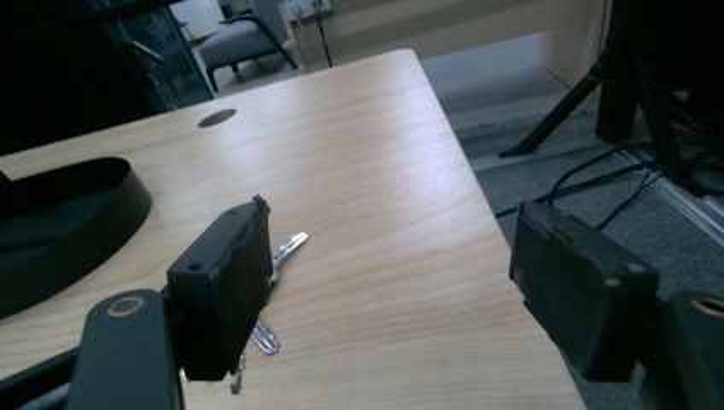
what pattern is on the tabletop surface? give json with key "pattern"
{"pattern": "wood grain"}
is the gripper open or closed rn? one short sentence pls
The gripper is open.
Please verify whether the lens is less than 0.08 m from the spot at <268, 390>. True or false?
False.
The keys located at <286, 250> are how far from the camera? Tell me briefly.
The depth at the keys located at <286, 250> is 0.210 m.
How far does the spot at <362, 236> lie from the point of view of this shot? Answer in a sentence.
From the viewpoint of this photo, the spot at <362, 236> is 0.204 m away.
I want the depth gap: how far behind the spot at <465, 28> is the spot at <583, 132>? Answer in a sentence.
The extra depth of the spot at <583, 132> over the spot at <465, 28> is 0.267 m.
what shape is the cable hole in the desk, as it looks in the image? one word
Oval
